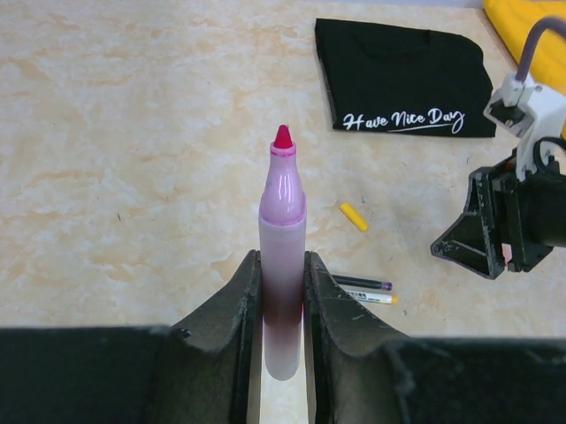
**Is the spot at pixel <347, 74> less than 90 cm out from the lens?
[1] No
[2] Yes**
[2]

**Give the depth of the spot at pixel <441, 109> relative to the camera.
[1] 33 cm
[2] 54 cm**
[2]

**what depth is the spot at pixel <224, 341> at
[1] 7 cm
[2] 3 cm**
[1]

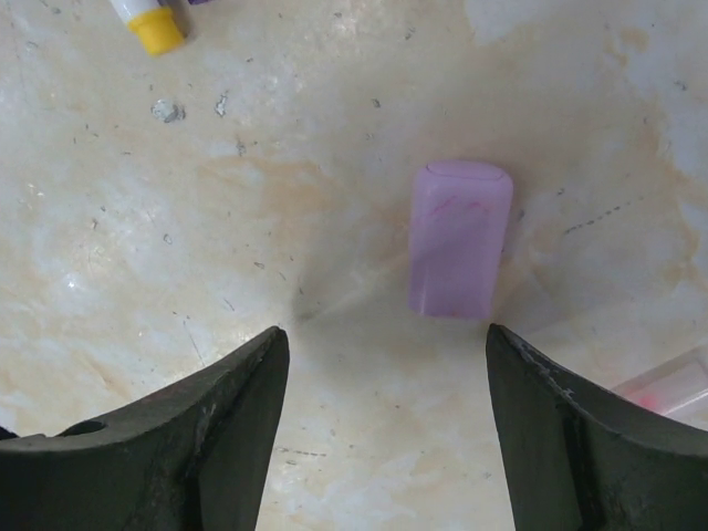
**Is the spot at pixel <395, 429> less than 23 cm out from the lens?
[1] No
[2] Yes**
[2]

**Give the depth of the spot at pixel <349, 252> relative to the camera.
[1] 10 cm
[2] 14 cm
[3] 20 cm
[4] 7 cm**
[2]

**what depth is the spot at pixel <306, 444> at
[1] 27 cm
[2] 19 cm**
[2]

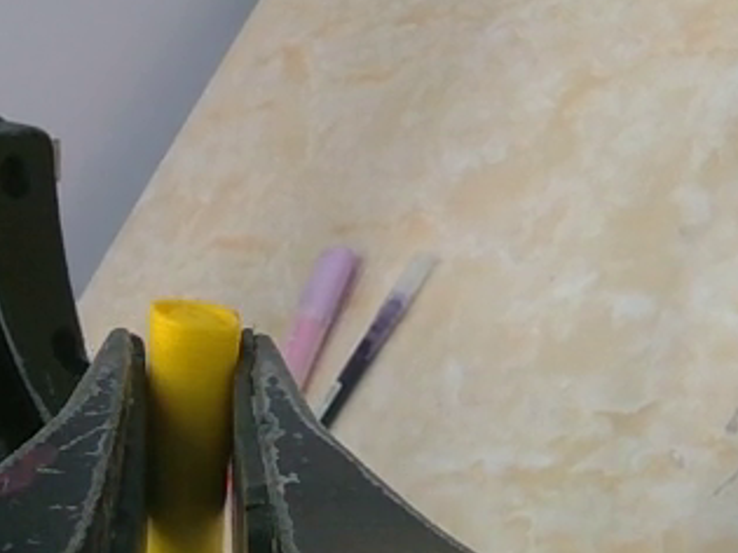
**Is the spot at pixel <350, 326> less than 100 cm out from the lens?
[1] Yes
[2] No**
[1]

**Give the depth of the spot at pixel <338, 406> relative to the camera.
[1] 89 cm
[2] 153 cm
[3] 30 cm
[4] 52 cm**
[4]

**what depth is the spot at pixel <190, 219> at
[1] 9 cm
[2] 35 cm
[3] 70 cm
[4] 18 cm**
[3]

